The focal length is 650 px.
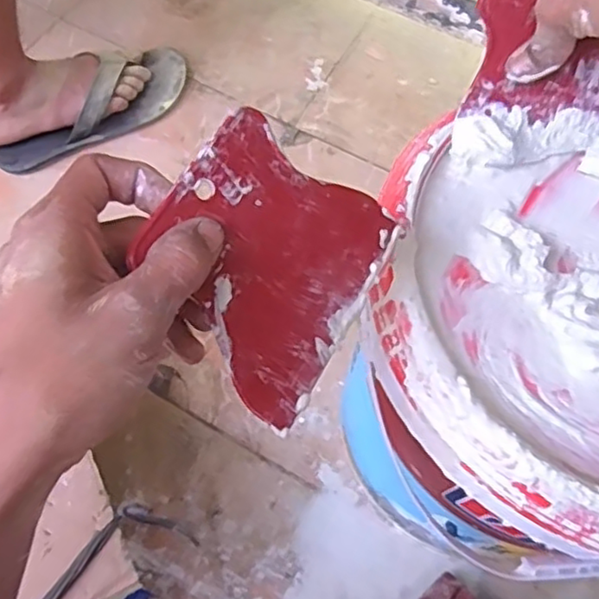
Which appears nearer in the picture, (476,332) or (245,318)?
(245,318)

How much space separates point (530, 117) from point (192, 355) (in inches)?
11.03

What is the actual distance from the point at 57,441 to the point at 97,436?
0.014 m

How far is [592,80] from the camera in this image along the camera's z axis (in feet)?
1.372

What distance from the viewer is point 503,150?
411mm

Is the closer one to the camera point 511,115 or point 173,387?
point 511,115

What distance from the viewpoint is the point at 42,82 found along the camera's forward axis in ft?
2.596

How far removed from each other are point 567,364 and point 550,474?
0.232 ft

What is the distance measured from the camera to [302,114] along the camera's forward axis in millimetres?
887

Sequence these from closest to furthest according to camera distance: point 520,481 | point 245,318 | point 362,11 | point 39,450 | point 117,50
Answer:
point 39,450
point 245,318
point 520,481
point 117,50
point 362,11

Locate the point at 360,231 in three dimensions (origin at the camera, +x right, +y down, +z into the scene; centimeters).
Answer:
(3.0, -3.5, 33.2)

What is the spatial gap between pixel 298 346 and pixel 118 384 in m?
0.102

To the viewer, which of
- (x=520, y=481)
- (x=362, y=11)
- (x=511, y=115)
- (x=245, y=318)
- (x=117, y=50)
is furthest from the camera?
(x=362, y=11)

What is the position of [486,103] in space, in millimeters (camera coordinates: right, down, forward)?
(119, -127, 418)

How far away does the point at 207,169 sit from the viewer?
0.284m

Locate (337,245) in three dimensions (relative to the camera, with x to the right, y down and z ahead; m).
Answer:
(0.018, -0.028, 0.323)

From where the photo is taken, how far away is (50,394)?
0.220 m

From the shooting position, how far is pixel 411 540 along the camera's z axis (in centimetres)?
67.9

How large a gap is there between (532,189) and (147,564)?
49.4 centimetres

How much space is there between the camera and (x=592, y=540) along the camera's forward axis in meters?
0.342

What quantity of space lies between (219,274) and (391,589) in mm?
485

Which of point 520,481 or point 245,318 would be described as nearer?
point 245,318

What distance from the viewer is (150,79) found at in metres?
0.872
